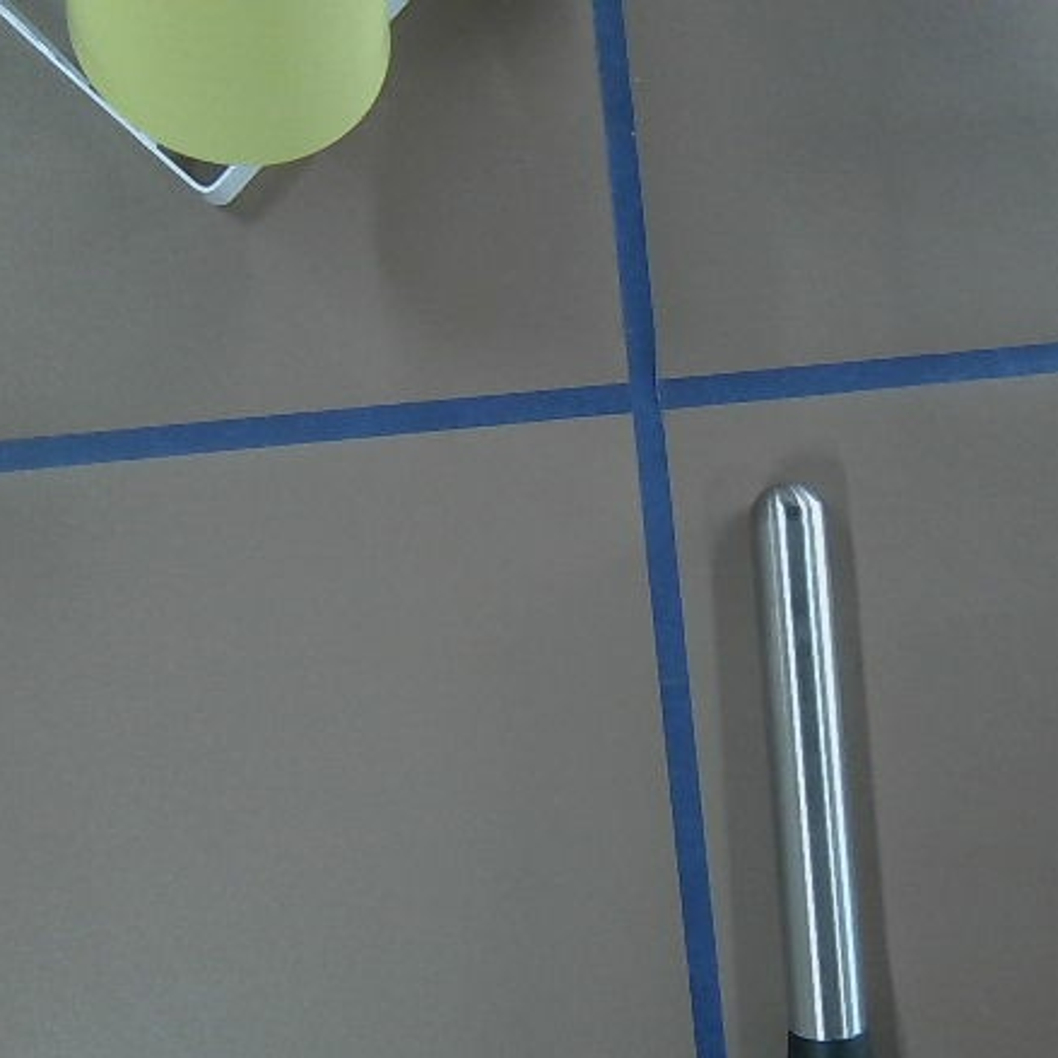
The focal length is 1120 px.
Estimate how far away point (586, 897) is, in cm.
36.8
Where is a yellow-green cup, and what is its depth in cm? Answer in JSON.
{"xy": [230, 83], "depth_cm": 26.4}
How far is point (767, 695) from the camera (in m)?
0.367
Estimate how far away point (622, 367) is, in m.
0.364
